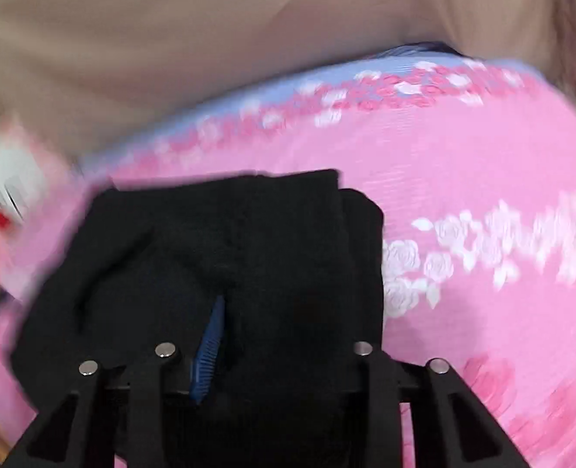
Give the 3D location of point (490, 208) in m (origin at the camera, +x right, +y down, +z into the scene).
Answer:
(0.150, -0.018, 0.154)

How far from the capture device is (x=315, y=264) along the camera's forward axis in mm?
142

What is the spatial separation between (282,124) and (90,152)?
62.5cm

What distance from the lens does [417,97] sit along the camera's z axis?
279 mm

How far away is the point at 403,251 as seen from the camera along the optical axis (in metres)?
0.16

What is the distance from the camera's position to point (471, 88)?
26.0cm

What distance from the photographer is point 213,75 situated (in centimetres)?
40.0

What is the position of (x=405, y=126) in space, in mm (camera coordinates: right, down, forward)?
(126, -112, 247)

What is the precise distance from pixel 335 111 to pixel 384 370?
1.014 ft

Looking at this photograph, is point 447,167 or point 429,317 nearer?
point 429,317

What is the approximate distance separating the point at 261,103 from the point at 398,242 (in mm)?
339

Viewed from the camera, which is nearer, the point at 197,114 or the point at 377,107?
the point at 377,107

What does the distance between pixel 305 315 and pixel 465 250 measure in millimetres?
111

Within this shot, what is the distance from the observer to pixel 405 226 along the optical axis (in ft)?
0.56

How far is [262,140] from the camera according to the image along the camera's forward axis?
1.045 feet

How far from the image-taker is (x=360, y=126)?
0.27 meters

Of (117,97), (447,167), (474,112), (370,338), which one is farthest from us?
(117,97)
